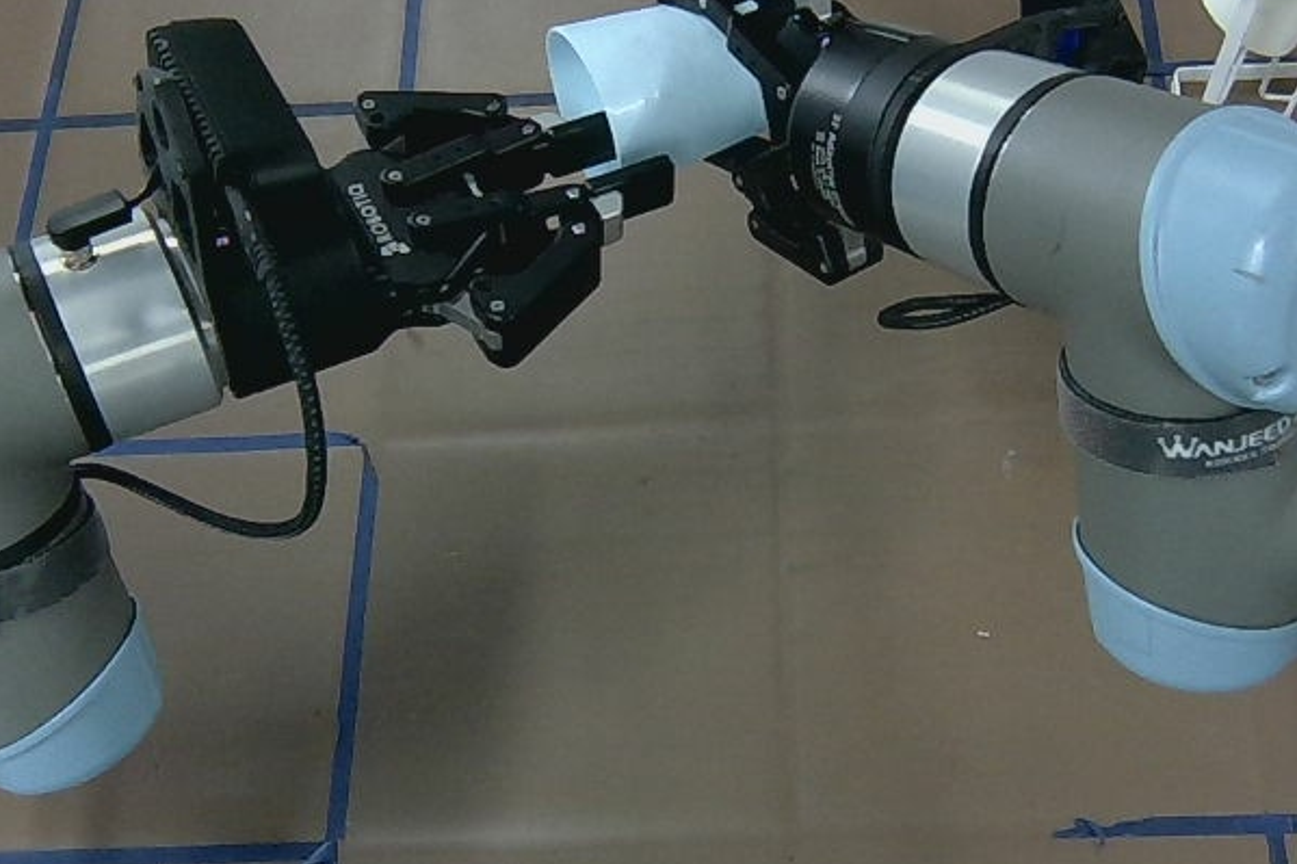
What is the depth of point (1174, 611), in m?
0.484
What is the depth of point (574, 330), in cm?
91.7
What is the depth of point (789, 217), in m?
0.641
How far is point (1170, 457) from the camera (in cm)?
45.1
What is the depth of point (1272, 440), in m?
0.448
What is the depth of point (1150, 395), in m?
0.440
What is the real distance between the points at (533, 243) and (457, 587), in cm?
33.2
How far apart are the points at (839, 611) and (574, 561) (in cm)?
15.3
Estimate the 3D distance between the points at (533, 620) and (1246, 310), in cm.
53.1
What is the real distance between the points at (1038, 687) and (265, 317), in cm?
46.7
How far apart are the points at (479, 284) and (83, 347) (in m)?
0.132
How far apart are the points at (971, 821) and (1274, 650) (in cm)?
31.9
